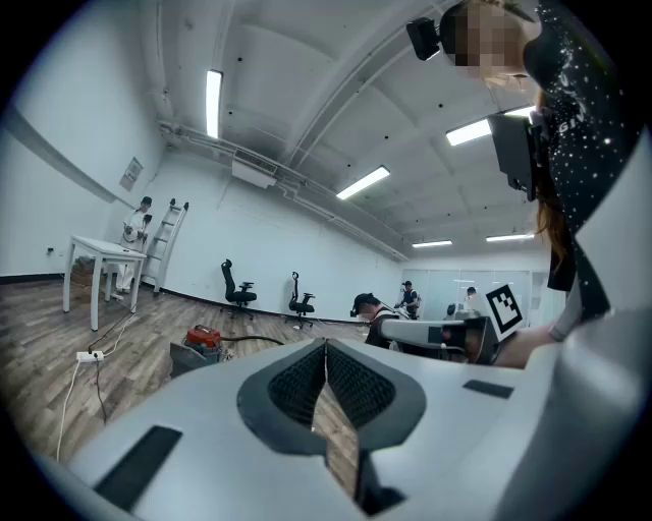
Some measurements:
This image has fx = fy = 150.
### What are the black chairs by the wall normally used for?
Sitting on

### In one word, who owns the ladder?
Unknown; the photo can't show that.

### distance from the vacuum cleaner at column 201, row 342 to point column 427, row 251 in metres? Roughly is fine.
6.7 meters

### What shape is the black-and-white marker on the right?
Square

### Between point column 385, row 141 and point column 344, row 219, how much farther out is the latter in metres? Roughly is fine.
1.7 meters

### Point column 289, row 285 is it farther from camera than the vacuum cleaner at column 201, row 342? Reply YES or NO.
YES

